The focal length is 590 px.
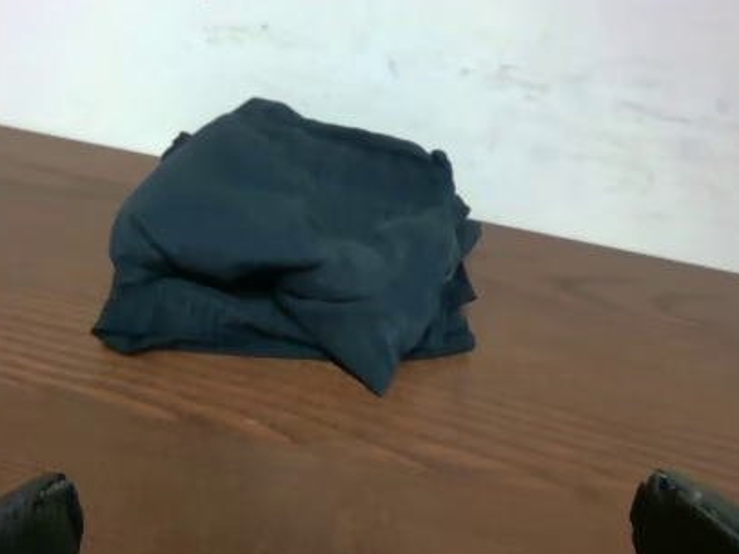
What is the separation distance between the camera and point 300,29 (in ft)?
1.769

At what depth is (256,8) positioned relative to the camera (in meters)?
0.532

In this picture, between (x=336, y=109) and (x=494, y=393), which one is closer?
(x=494, y=393)

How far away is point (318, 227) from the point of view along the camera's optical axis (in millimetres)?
362

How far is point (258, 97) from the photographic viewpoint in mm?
572

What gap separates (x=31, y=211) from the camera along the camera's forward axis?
466 millimetres

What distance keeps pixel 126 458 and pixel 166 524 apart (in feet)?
0.146

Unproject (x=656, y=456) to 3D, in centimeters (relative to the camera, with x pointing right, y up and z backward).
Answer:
(17.5, -11.0, -35.7)

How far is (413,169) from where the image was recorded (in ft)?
1.593

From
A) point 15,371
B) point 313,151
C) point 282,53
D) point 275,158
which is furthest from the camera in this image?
point 282,53

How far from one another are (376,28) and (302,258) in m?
0.292

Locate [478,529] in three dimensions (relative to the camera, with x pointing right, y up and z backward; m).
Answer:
(0.054, -0.125, -0.288)

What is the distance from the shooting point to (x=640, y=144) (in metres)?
0.566

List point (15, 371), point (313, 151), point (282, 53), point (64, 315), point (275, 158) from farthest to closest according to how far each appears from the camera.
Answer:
point (282, 53)
point (313, 151)
point (275, 158)
point (64, 315)
point (15, 371)

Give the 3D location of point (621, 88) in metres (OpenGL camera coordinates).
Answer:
(0.230, 0.172, -0.544)

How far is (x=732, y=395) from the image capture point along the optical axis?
0.430 m

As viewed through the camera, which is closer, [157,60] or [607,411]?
[607,411]

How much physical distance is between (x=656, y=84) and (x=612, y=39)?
60mm

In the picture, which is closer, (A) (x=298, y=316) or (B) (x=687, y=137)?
(A) (x=298, y=316)

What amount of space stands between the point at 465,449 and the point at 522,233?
12.91 inches

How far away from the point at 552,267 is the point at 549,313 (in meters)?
0.084

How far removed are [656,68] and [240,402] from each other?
0.464m

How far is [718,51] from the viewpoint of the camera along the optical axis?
0.523 m
